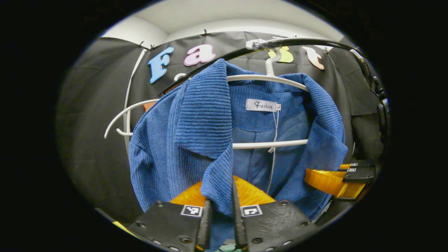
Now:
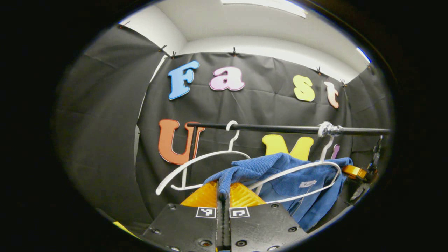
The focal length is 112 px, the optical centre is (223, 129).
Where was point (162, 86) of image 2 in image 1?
[143, 75]
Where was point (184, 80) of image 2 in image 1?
[162, 64]
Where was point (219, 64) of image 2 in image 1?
[192, 45]
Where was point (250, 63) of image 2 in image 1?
[221, 39]
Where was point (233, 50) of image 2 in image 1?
[204, 31]
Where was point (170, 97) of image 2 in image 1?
[150, 81]
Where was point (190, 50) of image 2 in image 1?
[168, 40]
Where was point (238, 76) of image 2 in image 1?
[209, 50]
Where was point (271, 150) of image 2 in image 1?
hidden
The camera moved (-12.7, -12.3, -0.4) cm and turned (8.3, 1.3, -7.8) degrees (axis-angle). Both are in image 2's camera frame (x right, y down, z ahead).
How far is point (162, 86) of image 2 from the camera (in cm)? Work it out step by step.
Match in image 1: (143, 75)
Lens distortion: too large to triangulate
Depth ≈ 65.6 cm
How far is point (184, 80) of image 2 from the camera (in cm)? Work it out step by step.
Match in image 1: (162, 64)
Lens distortion: too large to triangulate
Depth ≈ 66.1 cm
